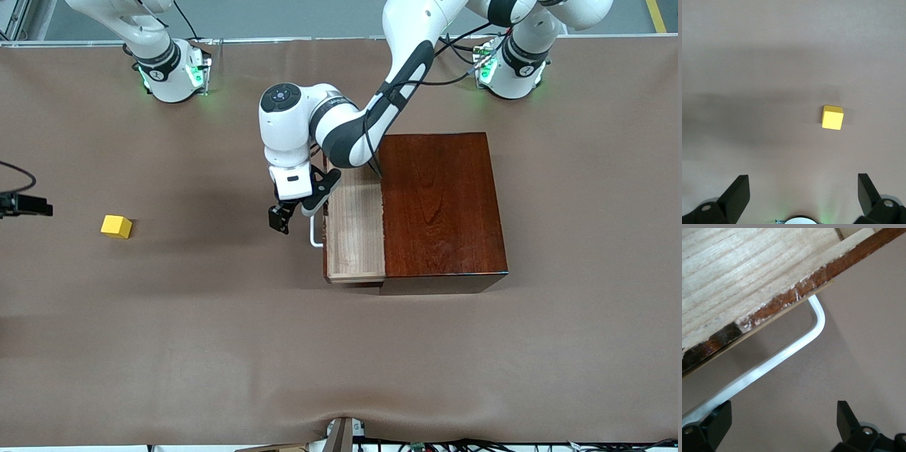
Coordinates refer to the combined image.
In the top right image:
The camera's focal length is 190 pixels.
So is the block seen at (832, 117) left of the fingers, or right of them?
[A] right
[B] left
[A]
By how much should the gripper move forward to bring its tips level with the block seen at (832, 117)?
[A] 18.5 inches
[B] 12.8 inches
[B]
